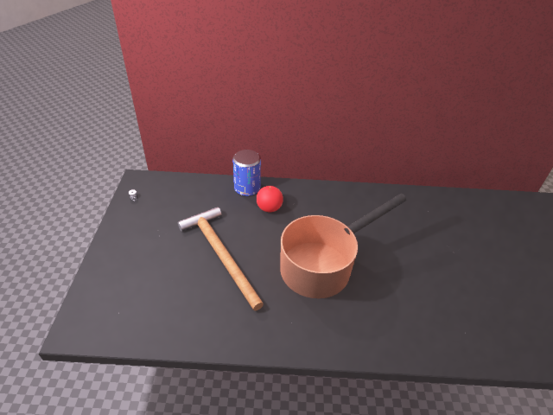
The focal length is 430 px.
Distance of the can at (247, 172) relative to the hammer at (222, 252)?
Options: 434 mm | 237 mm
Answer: 237 mm
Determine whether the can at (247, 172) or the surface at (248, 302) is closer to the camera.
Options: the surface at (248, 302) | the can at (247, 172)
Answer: the surface at (248, 302)
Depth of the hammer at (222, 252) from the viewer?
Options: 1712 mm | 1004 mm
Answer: 1004 mm
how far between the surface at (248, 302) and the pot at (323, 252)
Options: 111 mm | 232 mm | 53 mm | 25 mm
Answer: 232 mm
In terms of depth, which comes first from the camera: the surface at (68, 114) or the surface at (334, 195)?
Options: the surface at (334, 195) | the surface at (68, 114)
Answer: the surface at (334, 195)
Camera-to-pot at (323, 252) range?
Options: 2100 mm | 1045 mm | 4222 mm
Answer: 1045 mm
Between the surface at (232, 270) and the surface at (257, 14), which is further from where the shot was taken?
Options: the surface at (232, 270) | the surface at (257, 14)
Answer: the surface at (257, 14)
